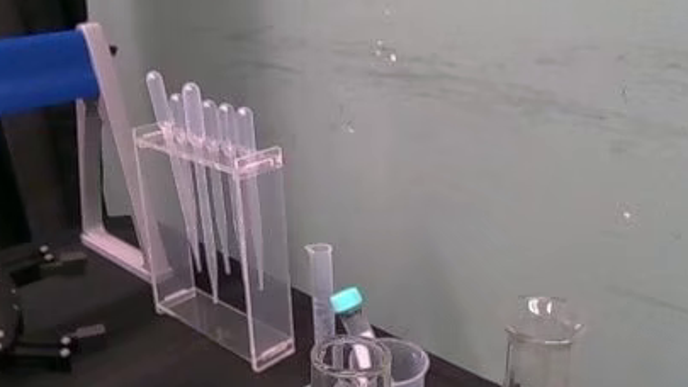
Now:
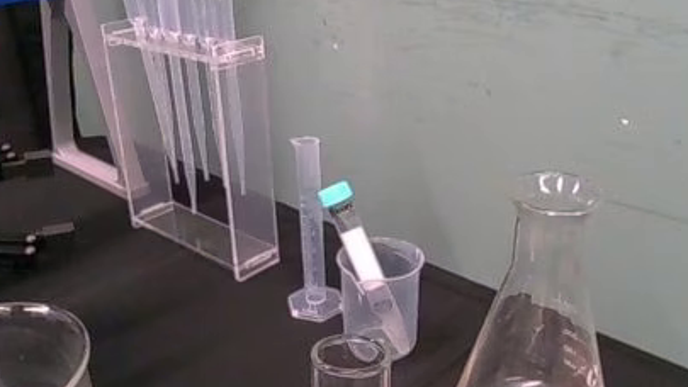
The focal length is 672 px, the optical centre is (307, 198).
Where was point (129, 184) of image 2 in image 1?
[154, 268]
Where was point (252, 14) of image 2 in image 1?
[271, 98]
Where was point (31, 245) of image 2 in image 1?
[66, 347]
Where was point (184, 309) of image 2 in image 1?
out of view
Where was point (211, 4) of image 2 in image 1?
[234, 118]
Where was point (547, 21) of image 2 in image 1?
[551, 118]
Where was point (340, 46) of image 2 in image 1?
[356, 131]
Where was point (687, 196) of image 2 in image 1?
out of view
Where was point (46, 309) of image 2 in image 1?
out of view
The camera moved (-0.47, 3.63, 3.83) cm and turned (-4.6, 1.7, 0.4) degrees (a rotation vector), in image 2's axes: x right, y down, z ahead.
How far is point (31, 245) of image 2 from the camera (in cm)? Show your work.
Same point in image 1: (66, 347)
Lens distortion: small
Without the rotation = (66, 347) rotated by (4.6, -1.7, -0.4) degrees = (48, 294)
Shift in y = 294 - 245 = 49 px
Pixels from centre = 294 - 198 = 96 px
Depth = (focal length * move down - pixels from centre * move ahead) / shift = (672 * 3.63 - 96 * 3.83) / 49 = (2439.36 - 367.68) / 49 = 2071.68 / 49 = 42.3 cm
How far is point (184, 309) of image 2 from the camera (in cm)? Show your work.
Same point in image 1: out of view, so can't triangulate
Depth ≈ 52.1 cm
